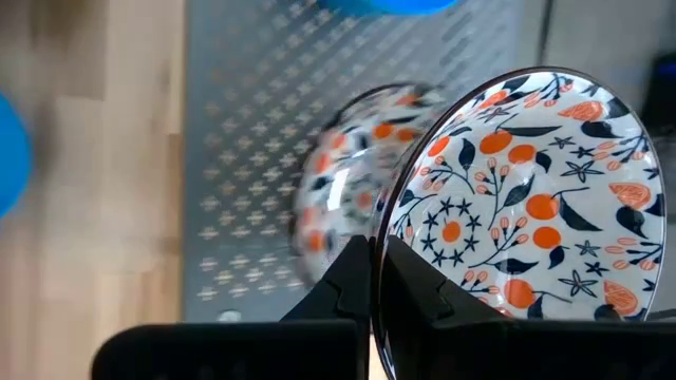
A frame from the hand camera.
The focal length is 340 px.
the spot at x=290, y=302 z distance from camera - 34.3 cm
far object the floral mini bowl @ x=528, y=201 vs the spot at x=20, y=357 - the spot at x=20, y=357
